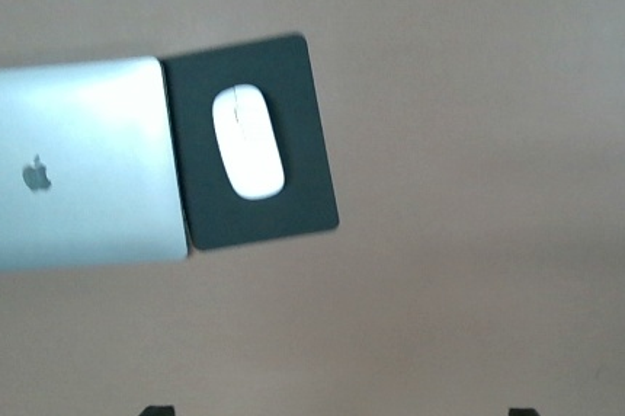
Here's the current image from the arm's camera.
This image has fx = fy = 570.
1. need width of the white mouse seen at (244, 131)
Just about 59 mm.
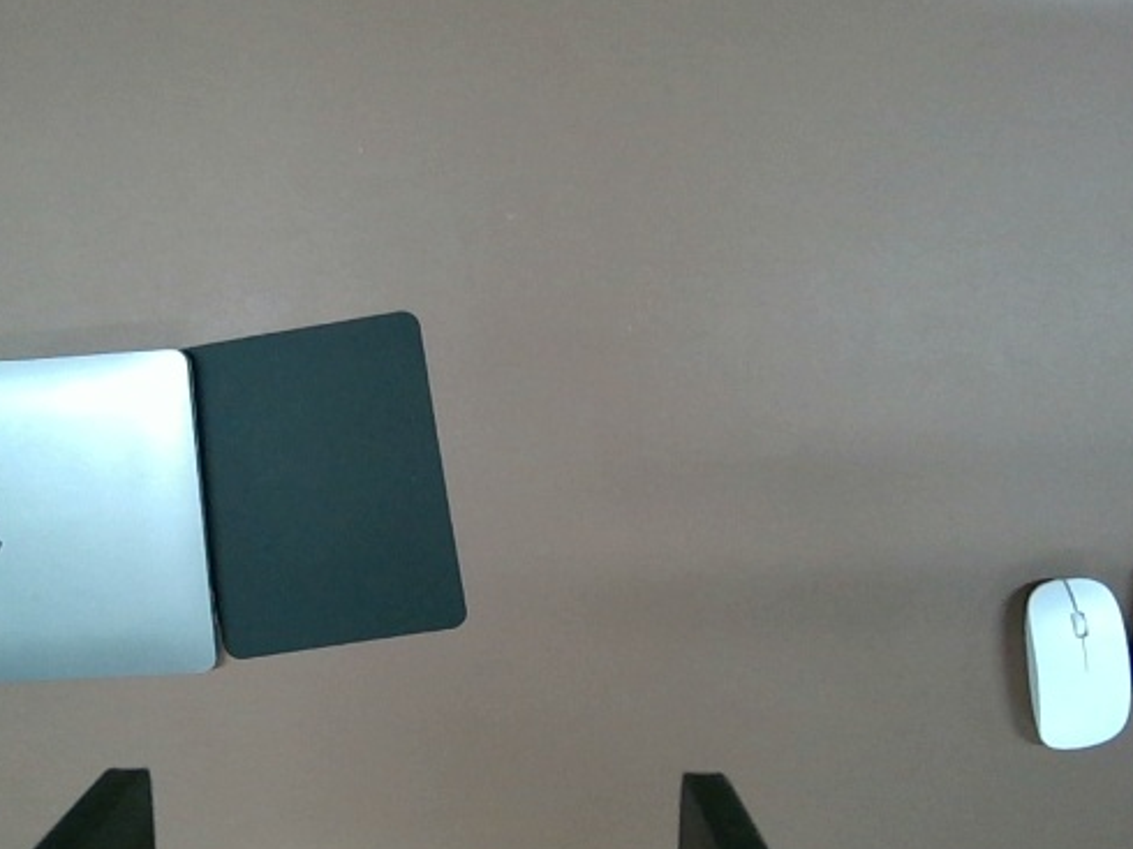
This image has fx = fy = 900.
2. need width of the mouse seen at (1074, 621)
Just about 60 mm.
